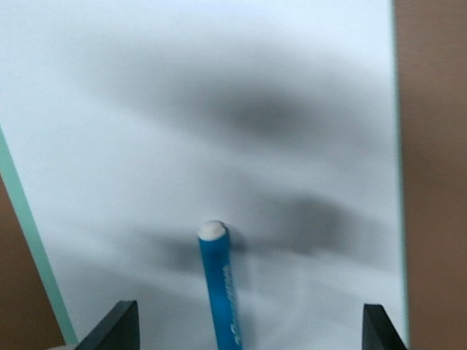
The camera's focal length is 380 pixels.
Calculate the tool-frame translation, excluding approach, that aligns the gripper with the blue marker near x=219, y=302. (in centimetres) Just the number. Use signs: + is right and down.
[-2.3, 2.1]
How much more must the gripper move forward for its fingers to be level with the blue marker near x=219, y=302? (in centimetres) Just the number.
5.5
